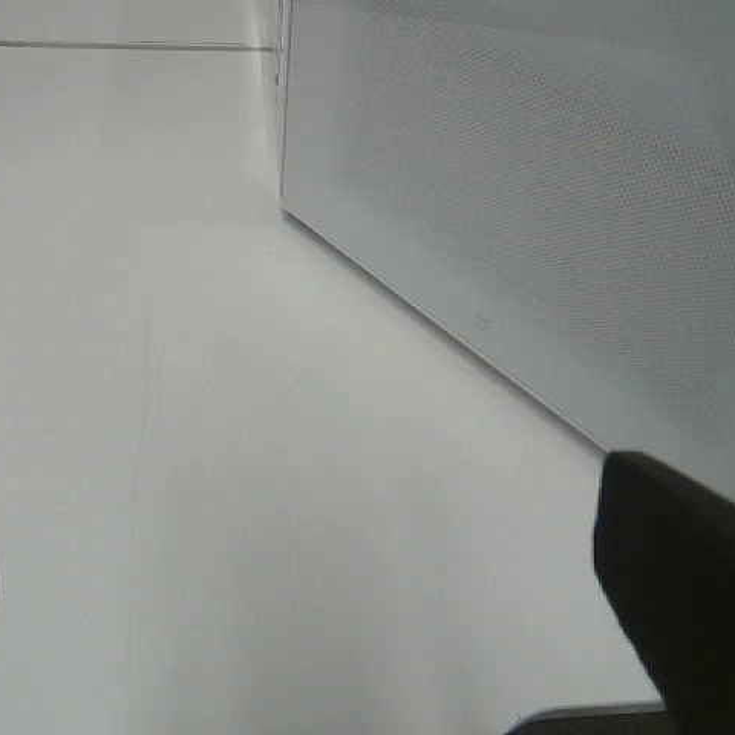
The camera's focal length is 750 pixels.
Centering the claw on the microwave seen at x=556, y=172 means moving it 12.6 cm to the right and 1.7 cm up.
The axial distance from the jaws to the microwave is 25.9 cm.
